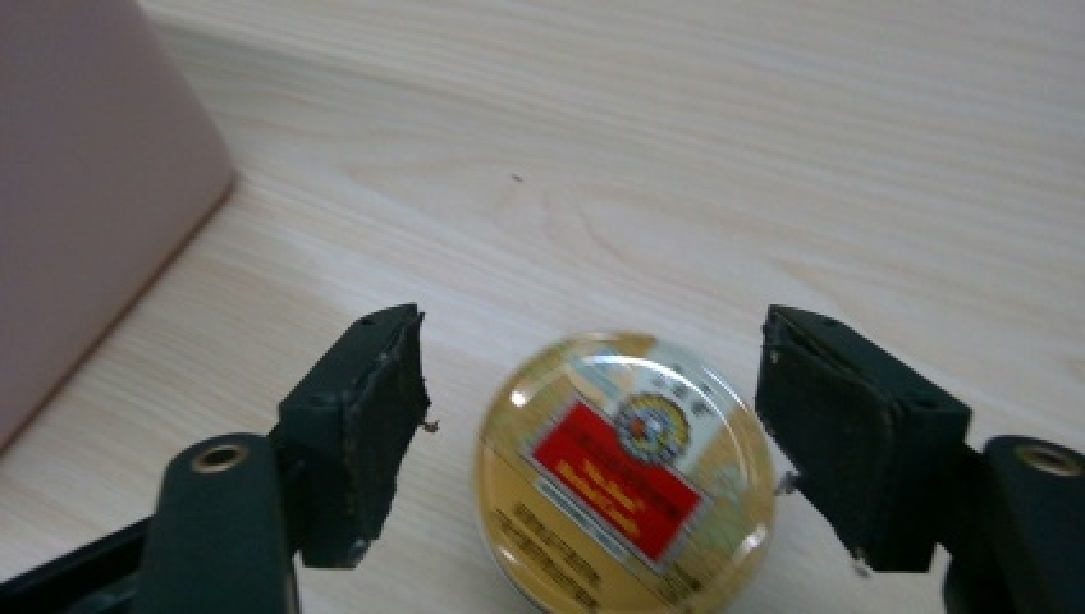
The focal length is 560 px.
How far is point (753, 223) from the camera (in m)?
0.194
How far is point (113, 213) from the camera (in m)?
0.162
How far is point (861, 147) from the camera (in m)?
0.213
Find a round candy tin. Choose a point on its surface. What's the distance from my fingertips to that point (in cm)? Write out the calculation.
Where the fingertips would meet: pixel (585, 338), depth ≈ 11.2 cm
Round candy tin: pixel (623, 466), depth ≈ 12.8 cm
Ahead = object depth − fingertip depth = 12.8 − 11.2 = 1.6 cm
Right of the fingertips ≈ 1.0 cm
Down from the fingertips ≈ 3.0 cm
Total distance = √(ahead² + right² + down²) = √(1.6² + 1.0² + 3.0²) = 3.5 cm
